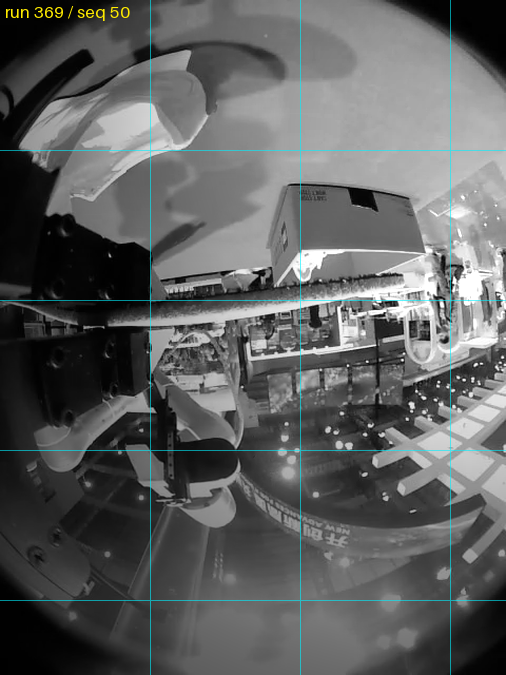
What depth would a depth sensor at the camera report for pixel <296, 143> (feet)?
Depth: 0.8 feet.
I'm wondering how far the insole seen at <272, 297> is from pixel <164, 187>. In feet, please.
~1.2 feet
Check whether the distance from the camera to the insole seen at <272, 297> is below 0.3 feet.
yes
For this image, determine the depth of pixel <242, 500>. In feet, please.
Roughly 13.2 feet from the viewpoint.
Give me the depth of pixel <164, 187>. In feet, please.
The camera is 1.0 feet from pixel <164, 187>.
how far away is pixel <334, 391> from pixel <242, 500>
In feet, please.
I get 14.2 feet.
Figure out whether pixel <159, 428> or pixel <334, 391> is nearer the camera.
Pixel <159, 428> is nearer the lens.
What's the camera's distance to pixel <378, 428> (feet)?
Maybe 17.9 feet.
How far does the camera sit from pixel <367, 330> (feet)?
It's 21.6 feet away.
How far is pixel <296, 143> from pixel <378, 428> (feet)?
~23.4 feet
